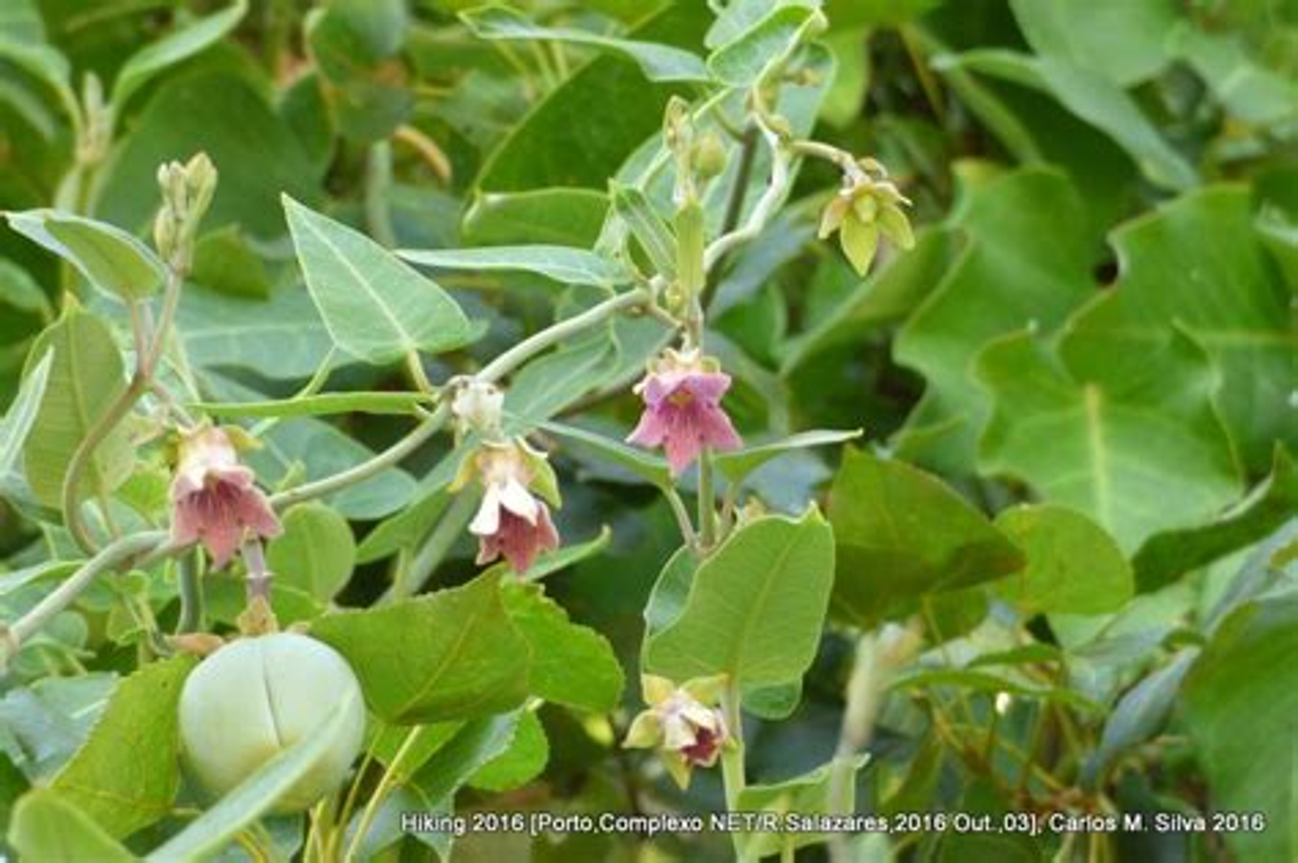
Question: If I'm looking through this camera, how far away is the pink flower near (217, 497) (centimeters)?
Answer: 82.8 cm.

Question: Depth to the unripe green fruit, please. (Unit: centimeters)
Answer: 79.7 cm.

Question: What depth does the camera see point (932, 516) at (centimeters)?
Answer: 100.4 cm.

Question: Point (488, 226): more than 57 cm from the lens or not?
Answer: Yes.

